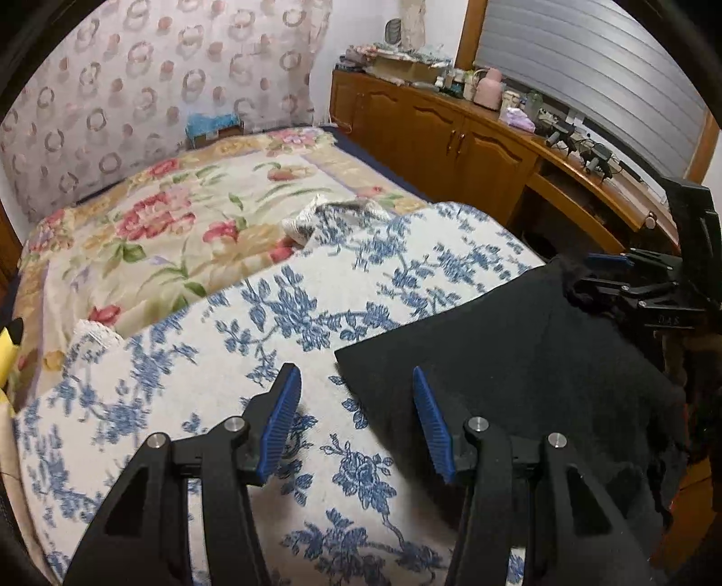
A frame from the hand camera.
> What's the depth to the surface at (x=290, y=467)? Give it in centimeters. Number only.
12.1
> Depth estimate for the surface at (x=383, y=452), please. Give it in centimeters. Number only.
13.3
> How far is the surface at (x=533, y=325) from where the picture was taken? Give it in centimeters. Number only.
17.4
